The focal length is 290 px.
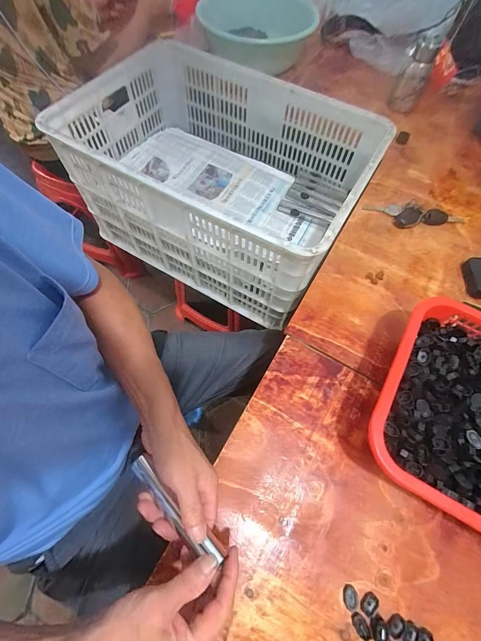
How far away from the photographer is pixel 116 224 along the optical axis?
0.70 meters

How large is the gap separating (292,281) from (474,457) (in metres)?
0.35

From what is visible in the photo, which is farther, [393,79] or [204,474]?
[393,79]

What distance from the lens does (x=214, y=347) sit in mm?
606

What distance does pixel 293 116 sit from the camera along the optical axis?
67.6cm

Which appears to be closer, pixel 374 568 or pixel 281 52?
pixel 374 568

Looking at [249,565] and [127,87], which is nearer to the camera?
[249,565]

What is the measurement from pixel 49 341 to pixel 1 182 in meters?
0.15

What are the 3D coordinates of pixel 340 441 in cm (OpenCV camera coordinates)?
(13.9, 16.8, 40.0)

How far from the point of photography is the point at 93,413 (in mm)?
322

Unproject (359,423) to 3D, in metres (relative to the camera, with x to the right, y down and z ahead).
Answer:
(0.169, 0.147, 0.410)

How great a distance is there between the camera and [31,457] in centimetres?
24.8

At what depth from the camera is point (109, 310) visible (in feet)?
1.22

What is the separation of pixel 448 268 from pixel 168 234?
0.54 m

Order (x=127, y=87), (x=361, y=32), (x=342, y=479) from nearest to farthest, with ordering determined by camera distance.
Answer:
1. (x=342, y=479)
2. (x=127, y=87)
3. (x=361, y=32)

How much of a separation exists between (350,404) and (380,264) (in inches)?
10.32

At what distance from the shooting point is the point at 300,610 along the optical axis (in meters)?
0.32

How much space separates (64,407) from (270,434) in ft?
0.84

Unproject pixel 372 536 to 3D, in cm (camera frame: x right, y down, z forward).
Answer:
(16.3, 26.6, 35.5)

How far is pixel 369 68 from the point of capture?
74.4 centimetres

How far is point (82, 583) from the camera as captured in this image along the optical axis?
16.02 inches

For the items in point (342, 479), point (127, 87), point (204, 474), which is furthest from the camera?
point (127, 87)

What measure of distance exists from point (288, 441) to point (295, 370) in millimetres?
102
